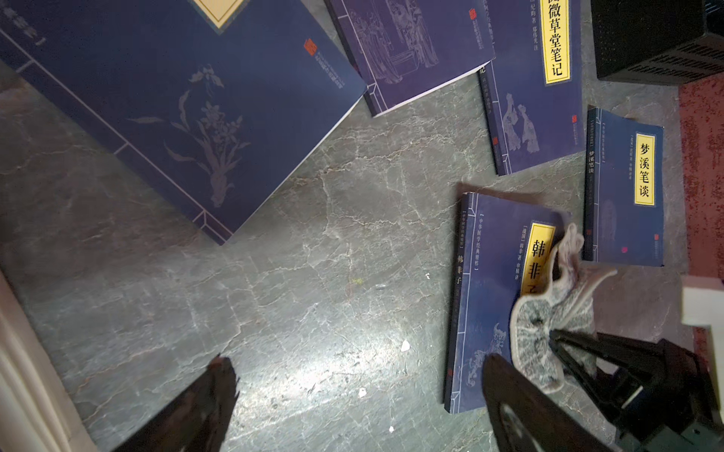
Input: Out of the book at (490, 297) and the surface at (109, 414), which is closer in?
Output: It's the surface at (109, 414).
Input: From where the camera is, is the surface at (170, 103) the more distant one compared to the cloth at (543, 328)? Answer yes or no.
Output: no
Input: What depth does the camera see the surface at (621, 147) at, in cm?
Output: I'd estimate 34.4 centimetres.
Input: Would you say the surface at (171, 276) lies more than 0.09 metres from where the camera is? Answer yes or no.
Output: yes
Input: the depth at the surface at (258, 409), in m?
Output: Its depth is about 0.172 metres.
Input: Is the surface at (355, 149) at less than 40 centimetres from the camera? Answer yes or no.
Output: yes
